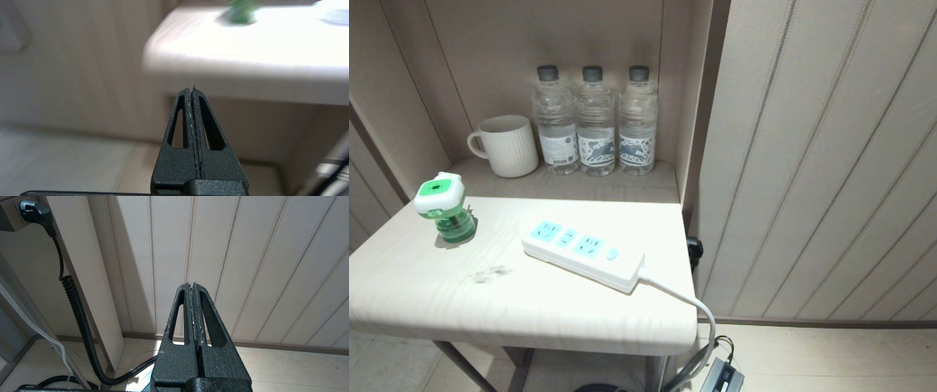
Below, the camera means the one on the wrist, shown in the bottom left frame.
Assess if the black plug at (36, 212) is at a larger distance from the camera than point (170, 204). No.
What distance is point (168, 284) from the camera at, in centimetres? 71.0 cm.
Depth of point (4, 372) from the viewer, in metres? The camera is 0.762 m from point (4, 372).
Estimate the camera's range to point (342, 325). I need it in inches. Close to 31.3 in.
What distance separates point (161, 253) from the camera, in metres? It's about 0.627 m away.
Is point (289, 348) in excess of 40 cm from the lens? Yes.
